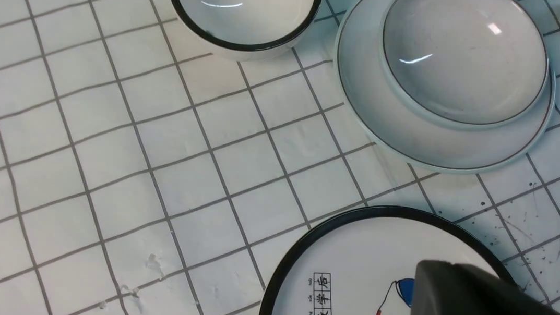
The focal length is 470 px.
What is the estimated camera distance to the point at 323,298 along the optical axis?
0.330 metres

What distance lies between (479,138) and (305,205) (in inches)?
5.90

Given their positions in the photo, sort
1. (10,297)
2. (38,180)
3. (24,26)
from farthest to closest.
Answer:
1. (24,26)
2. (38,180)
3. (10,297)

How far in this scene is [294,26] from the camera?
362 millimetres

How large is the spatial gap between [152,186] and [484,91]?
0.277 meters

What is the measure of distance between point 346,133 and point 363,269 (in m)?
0.108

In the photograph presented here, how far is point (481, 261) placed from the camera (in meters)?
0.337

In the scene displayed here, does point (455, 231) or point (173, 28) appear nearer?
point (455, 231)

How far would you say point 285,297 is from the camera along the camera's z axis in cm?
32.3

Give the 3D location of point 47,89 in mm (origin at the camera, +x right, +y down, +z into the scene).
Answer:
(-180, -53, 366)

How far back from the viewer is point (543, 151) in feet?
1.286

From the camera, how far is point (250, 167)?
1.187ft

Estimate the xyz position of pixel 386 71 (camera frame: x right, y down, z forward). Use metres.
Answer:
(0.077, -0.062, 0.344)

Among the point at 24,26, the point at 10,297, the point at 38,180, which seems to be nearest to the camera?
the point at 10,297

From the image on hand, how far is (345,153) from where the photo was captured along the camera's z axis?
1.225ft

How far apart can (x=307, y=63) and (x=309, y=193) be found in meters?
0.112

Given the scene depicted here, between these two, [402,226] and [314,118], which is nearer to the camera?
[402,226]

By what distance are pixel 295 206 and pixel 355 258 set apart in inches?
2.29

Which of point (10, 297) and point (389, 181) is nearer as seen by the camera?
point (10, 297)

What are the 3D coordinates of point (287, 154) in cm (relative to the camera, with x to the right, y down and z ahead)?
(0.6, -0.3, 36.9)

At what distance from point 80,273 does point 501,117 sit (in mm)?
329

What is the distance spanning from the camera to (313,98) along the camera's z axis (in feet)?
1.269

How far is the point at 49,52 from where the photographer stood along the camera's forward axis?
37.6 centimetres
